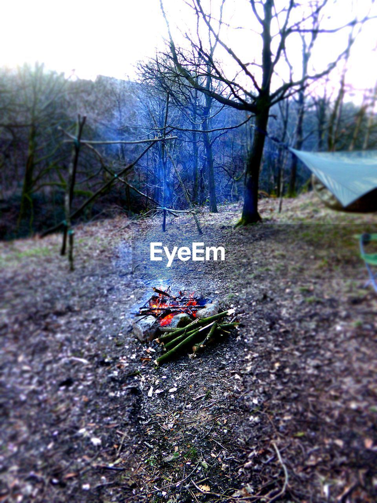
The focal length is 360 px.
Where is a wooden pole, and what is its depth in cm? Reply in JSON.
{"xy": [71, 191], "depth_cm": 464.1}
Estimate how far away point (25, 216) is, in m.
4.331
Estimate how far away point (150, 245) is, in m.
6.265
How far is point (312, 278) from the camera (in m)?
4.454
